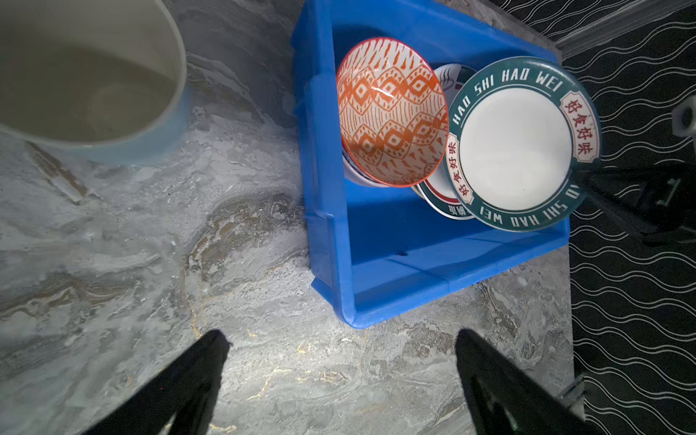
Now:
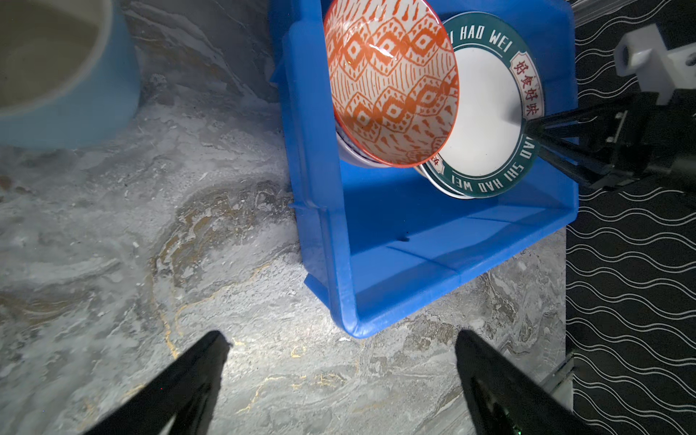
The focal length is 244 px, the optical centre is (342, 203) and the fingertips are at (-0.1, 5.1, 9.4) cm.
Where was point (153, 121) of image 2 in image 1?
[193, 143]
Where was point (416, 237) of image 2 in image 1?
[414, 253]
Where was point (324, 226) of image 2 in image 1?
[328, 229]
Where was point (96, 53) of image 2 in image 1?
[171, 106]
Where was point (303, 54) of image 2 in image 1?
[320, 99]
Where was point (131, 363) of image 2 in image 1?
[163, 344]
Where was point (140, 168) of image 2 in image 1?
[180, 181]
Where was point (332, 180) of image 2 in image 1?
[336, 193]
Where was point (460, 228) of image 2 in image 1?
[455, 246]
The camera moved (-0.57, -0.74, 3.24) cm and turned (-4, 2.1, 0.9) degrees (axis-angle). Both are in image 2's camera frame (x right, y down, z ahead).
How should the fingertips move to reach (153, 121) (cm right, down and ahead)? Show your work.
Same point in image 1: (193, 143)
Lens distortion: small
Without the rotation = (193, 143) rotated by (4, -2.1, -0.9) degrees = (176, 125)
Shift in x = 176 − 153 = 23 px
Pixels from centre = 176 − 342 = -166 px
Depth = (focal length × move right − pixels from centre × move ahead) / shift = (244 × (-0.57) − (-166) × 3.24) / 23 = (-139.08 − (-537.84)) / 23 = 398.76 / 23 = 17.3 cm
Right of the camera ≈ -13.4 cm
Down from the camera ≈ -5.4 cm
Offset = (right, down, depth) − fingertips = (-13.4, -5.4, 17.3) − (-0.1, 5.1, 9.4) = (-13.3, -10.5, 7.9) cm
Is that point where the fingertips would close? no
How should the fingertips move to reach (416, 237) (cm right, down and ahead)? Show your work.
Same point in image 1: (414, 253)
Lens distortion: small
Without the rotation = (414, 253) rotated by (4, -2.1, -0.9) degrees = (404, 234)
Shift in x = 404 − 416 = -12 px
Pixels from centre = 404 − 342 = 62 px
Depth = (focal length × move right − pixels from centre × move ahead) / shift = (244 × (-0.57) − 62 × 3.24) / (-12) = (-139.08 − 200.88) / (-12) = -339.96 / (-12) = 28.3 cm
Right of the camera ≈ 8.6 cm
Down from the camera ≈ 3.7 cm
Offset = (right, down, depth) − fingertips = (8.6, 3.7, 28.3) − (-0.1, 5.1, 9.4) = (8.7, -1.4, 18.9) cm
Is that point where the fingertips would close? no
